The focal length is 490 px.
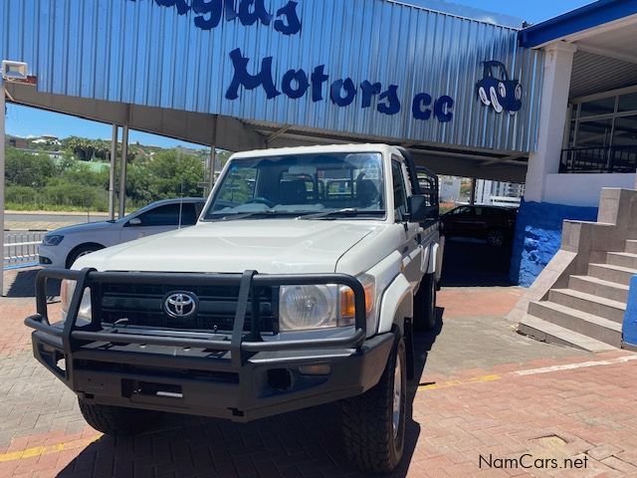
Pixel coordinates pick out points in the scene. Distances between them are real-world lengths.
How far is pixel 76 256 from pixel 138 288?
6.92 m

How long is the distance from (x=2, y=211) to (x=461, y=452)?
7635mm

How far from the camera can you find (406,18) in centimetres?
988

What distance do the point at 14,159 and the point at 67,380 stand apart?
37.9m

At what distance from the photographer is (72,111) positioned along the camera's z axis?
10461 millimetres

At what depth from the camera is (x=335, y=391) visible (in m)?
2.35

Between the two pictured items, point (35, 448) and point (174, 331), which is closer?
point (174, 331)

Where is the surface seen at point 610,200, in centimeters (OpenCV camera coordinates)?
(409, -54, 691)

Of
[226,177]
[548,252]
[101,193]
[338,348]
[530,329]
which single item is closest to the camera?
[338,348]

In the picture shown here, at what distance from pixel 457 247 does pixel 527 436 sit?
14236 mm

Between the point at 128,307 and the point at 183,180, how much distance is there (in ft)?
7.94

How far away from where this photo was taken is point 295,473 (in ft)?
9.65

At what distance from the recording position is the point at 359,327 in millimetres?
2375

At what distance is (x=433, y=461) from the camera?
10.1 ft

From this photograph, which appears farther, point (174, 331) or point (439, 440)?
point (439, 440)

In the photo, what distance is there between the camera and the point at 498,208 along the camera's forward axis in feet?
56.6

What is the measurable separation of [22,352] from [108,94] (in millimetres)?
4908

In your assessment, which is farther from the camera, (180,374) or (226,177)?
(226,177)

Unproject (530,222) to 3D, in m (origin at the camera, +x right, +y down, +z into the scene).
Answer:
(4.48, -0.35, 10.40)

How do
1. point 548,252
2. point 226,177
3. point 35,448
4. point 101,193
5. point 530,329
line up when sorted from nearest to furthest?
1. point 35,448
2. point 226,177
3. point 530,329
4. point 548,252
5. point 101,193

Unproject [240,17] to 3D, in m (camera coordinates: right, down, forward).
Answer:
(-1.42, -4.03, 8.98)

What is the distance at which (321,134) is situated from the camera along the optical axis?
13484 mm

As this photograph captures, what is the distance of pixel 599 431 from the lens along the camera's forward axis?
11.3ft
